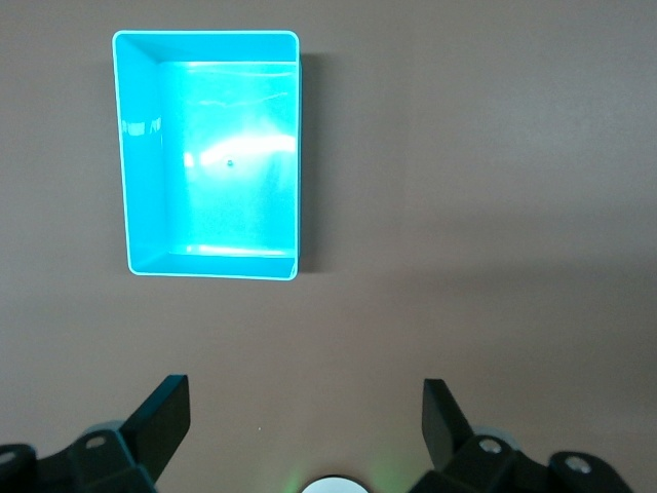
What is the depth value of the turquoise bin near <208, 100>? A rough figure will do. The camera is 24 inches from the turquoise bin near <208, 100>.
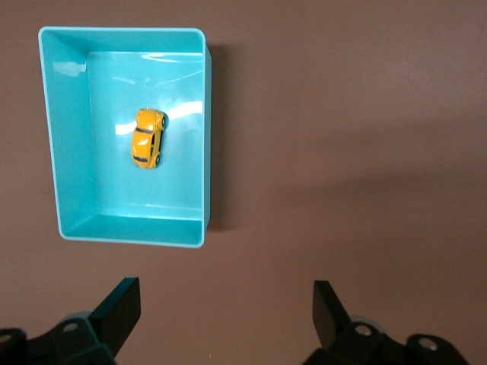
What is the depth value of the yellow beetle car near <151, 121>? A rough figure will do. The camera is 19 inches from the yellow beetle car near <151, 121>.
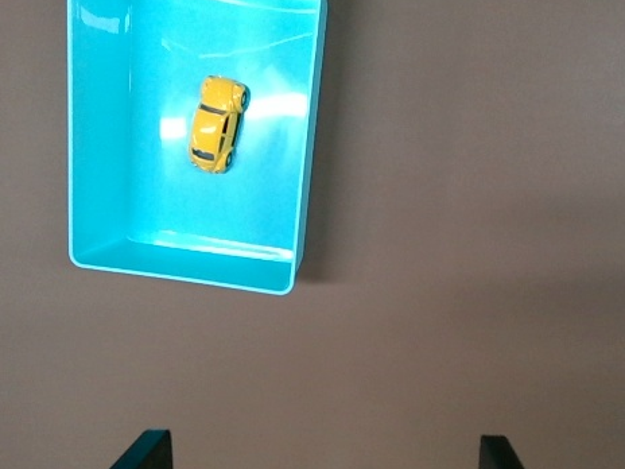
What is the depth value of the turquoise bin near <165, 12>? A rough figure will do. The camera is 23 inches from the turquoise bin near <165, 12>.
